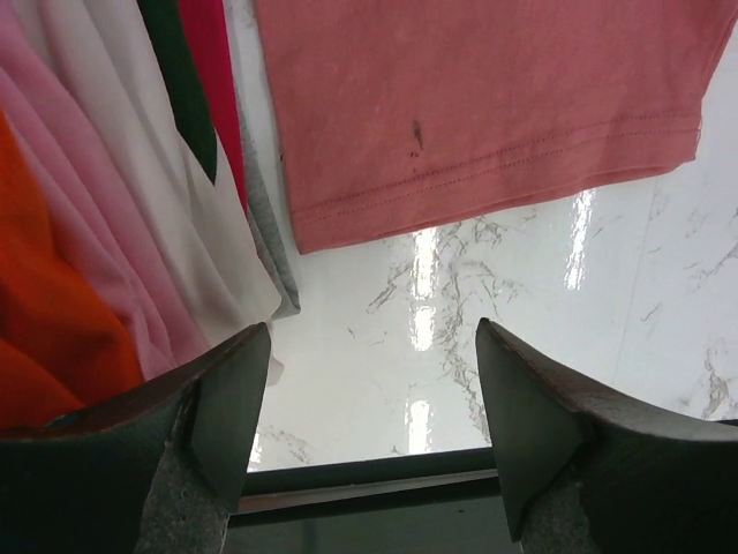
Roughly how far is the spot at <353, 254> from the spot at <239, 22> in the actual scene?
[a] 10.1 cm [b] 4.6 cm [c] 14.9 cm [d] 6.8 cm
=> a
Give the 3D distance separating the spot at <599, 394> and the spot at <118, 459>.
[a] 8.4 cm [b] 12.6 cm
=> a
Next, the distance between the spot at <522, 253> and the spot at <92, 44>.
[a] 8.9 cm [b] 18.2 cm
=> b
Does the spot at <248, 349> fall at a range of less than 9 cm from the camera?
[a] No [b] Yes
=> a
